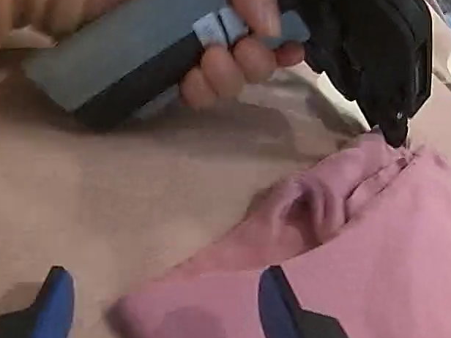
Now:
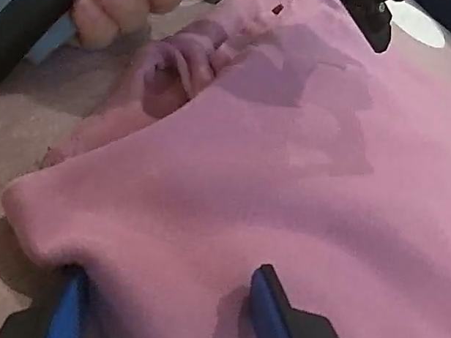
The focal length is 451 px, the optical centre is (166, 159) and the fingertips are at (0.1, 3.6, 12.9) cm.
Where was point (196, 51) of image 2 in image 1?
[334, 195]
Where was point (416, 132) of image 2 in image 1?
out of view
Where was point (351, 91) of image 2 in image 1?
[434, 252]
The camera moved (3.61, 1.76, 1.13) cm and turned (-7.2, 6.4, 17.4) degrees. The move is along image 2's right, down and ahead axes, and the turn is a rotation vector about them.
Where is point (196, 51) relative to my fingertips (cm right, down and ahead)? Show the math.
Match in image 1: (334, 195)
Lens distortion: too large to triangulate
Estimated depth ≈ 17.9 cm
Right of the camera = (x - centre x) * depth / focal length = (196 - 166) * 17.9 / 451 = 1.2 cm
Down from the camera = (y - centre y) * depth / focal length = (51 - 159) * 17.9 / 451 = -4.3 cm
From the fingertips = (right, down, depth) - fingertips = (1.2, -4.3, 17.9) - (0.1, 3.6, 12.9) = (1.1, -7.9, 5.0) cm
Would closing now pinch that exact spot? no
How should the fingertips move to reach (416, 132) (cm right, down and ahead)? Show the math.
Match in image 1: out of view, so can't triangulate
Estimated depth ≈ 20.7 cm
Right of the camera ≈ 13.0 cm
Down from the camera ≈ -1.4 cm
From the fingertips = (right, down, depth) - fingertips = (13.0, -1.4, 20.7) - (0.1, 3.6, 12.9) = (12.9, -5.0, 7.8) cm
Would closing now pinch that exact spot? no
